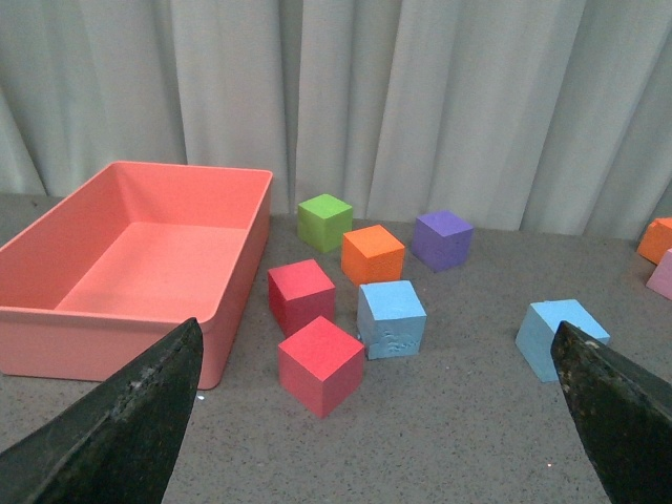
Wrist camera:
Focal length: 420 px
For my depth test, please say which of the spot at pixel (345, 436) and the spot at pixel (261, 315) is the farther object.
The spot at pixel (261, 315).
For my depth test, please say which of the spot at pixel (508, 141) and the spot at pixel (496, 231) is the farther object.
The spot at pixel (496, 231).
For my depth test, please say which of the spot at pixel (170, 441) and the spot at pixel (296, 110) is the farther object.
The spot at pixel (296, 110).
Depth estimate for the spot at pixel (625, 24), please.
55.1 centimeters.
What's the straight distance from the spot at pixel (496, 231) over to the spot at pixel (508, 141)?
16.6 centimeters.
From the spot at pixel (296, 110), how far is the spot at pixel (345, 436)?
47.6 centimeters.
